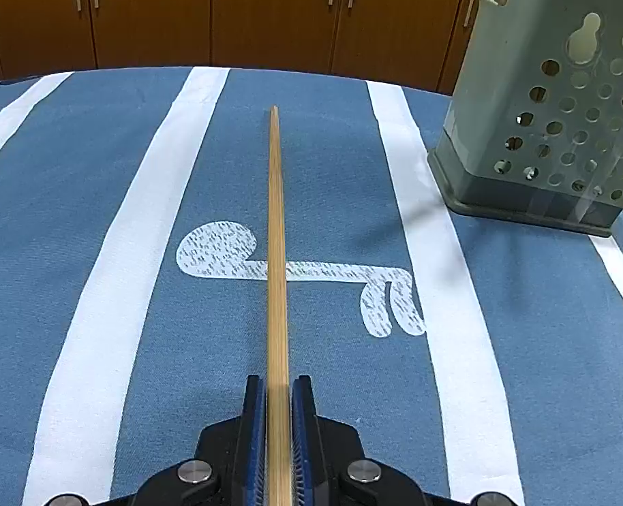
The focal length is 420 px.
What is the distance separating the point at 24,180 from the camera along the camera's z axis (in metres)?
0.185

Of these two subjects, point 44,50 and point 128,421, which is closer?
point 128,421

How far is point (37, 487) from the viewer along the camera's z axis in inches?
3.59

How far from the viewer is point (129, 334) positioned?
0.135m

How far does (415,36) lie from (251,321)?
1319mm

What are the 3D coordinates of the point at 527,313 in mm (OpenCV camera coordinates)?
(97, 25, 168)

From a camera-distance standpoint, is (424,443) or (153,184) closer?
(424,443)

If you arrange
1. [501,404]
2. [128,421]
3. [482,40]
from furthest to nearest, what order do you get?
[482,40] → [501,404] → [128,421]

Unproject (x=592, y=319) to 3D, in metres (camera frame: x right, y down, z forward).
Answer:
(0.139, 0.030, 0.172)

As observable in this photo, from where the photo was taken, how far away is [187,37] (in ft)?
3.722

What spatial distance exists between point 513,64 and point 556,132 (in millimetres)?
45

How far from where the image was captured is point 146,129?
0.225 meters

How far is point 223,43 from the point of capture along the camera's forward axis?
1.168 metres

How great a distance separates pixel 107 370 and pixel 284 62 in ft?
4.229

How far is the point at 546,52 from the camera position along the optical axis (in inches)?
5.59

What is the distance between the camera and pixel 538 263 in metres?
0.193

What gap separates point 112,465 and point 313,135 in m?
0.199
